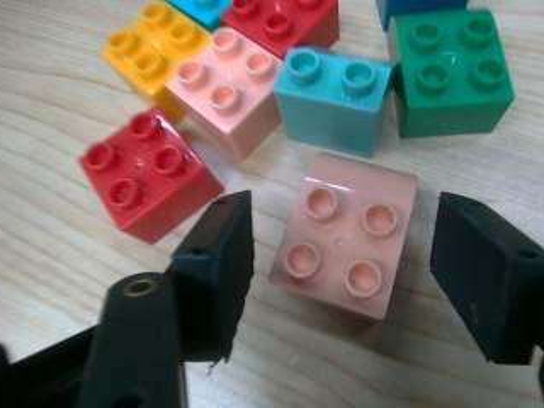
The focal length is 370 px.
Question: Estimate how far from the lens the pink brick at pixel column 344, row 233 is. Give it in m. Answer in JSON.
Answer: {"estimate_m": 0.091}

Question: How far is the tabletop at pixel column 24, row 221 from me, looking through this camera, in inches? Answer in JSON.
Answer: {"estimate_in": 5.3}

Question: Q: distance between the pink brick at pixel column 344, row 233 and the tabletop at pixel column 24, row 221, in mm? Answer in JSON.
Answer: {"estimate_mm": 121}

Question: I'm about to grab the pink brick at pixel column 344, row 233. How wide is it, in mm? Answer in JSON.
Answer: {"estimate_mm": 28}

